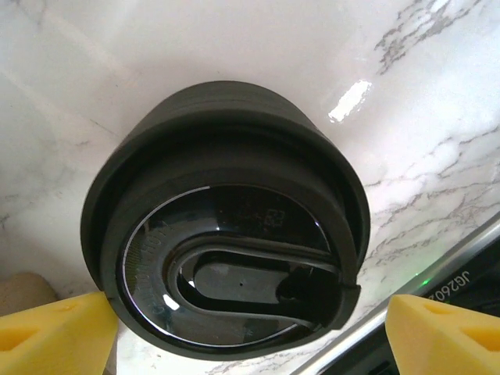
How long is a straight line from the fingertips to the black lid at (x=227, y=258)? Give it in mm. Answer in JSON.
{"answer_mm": 22}
